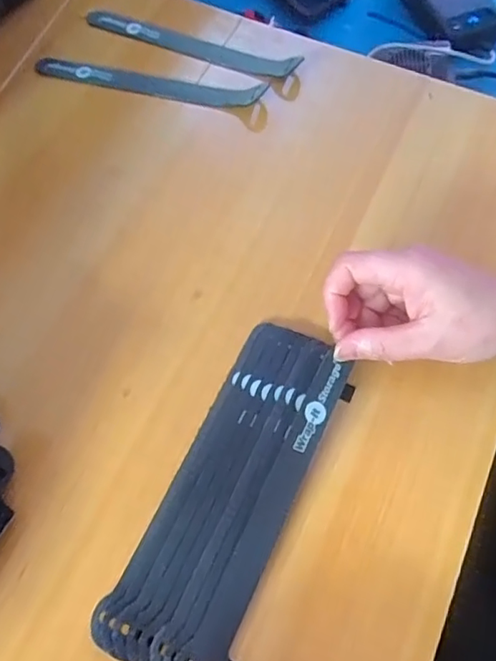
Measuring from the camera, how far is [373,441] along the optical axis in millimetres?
322

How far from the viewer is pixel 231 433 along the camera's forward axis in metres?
0.32

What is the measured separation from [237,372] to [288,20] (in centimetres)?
50.2

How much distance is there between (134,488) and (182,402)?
5.8cm

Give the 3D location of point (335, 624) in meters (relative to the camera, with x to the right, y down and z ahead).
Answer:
(0.046, 0.156, 0.288)

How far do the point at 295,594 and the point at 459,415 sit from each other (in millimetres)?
139

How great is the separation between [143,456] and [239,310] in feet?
0.37

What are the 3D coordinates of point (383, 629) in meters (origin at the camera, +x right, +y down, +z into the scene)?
(0.071, 0.157, 0.286)

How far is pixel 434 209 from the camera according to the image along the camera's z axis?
0.41 m

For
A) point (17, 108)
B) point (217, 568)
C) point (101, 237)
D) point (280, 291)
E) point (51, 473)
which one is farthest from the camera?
point (17, 108)

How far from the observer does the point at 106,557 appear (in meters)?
0.30

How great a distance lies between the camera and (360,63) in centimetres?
44.3

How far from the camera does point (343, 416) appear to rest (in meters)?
0.33

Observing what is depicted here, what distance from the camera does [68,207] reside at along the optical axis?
422 millimetres

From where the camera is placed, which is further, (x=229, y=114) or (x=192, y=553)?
(x=229, y=114)

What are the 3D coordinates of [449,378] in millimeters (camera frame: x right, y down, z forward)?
(122, 29, 325)

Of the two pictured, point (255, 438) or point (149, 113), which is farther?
point (149, 113)

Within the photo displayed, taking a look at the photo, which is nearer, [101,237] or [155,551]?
[155,551]

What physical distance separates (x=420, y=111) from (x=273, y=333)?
23.7cm

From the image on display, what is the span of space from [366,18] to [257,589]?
2.084ft

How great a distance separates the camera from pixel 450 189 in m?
0.42

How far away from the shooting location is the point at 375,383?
33.1 cm

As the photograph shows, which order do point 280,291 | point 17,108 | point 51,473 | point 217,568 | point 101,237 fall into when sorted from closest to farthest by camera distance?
point 217,568
point 51,473
point 280,291
point 101,237
point 17,108
